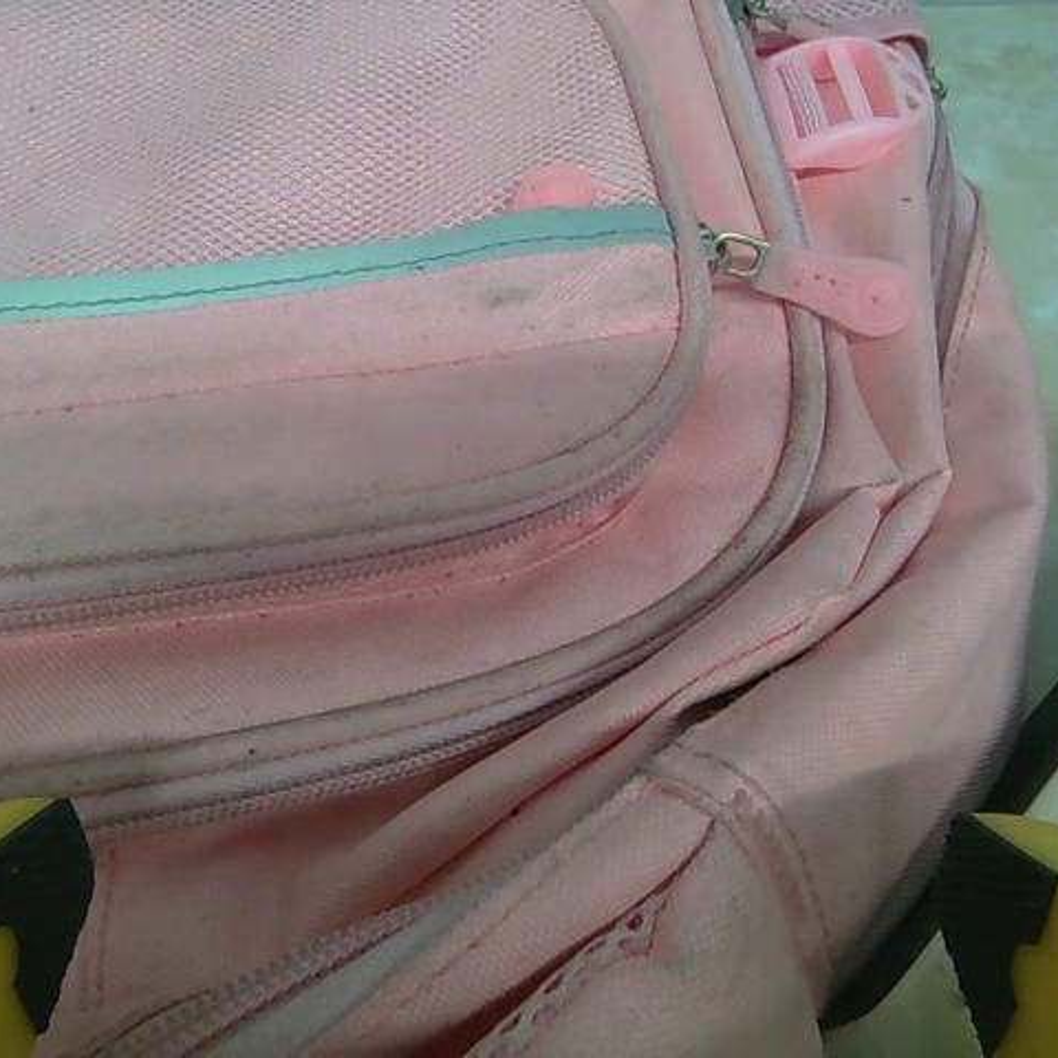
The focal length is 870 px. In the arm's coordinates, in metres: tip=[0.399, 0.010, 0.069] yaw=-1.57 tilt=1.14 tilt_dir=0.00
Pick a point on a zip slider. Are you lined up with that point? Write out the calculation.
Zip slider: at (865, 296)
Where the gripper would land if lowered vertically: (513, 883)
Gap right in the picture ≈ 0.066 m
Gap up in the picture ≈ 0.106 m
Picture right, in the arm's axes = (cos(yaw), sin(yaw)) = (cos(-1.57), sin(-1.57)) = (0.001, -1.000)
Picture up, in the arm's axes = (-sin(yaw), cos(yaw)) = (1.000, 0.001)
Move = gap right × picture right + gap up × picture up = 0.066 × (0.001, -1.000) + 0.106 × (1.000, 0.001) = (0.106, -0.066) m
Goal = tip + move = (0.399, 0.010) + (0.106, -0.066) = (0.505, -0.056) m
Distance to move = √(0.106² + (-0.066)²) = 0.125 m
Lined up (within 0.02 m)? 0.125 ≥ 0.02, so no
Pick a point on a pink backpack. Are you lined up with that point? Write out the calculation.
Pink backpack: at (499, 655)
Where the gripper would land if lowered vertically: (513, 883)
Gap right in the picture ≈ -0.002 m
Gap up in the picture ≈ 0.035 m
Picture right, in the arm's axes = (cos(yaw), sin(yaw)) = (cos(-1.57), sin(-1.57)) = (0.001, -1.000)
Picture up, in the arm's axes = (-sin(yaw), cos(yaw)) = (1.000, 0.001)
Move = gap right × picture right + gap up × picture up = -0.002 × (0.001, -1.000) + 0.035 × (1.000, 0.001) = (0.035, 0.002) m
Goal = tip + move = (0.399, 0.010) + (0.035, 0.002) = (0.434, 0.012) m
Distance to move = √(0.035² + 0.002²) = 0.035 m
Lined up (within 0.02 m)? 0.035 ≥ 0.02, so no
